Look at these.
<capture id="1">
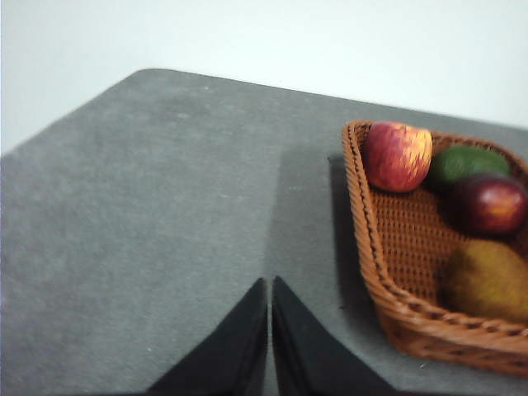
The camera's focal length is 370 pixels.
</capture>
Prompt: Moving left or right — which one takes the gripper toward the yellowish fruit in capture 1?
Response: right

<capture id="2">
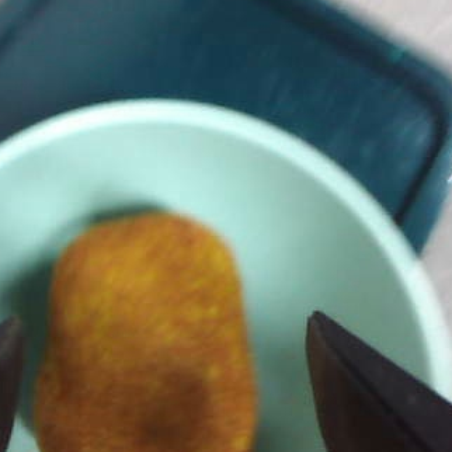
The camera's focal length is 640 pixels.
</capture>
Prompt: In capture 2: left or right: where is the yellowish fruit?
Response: left

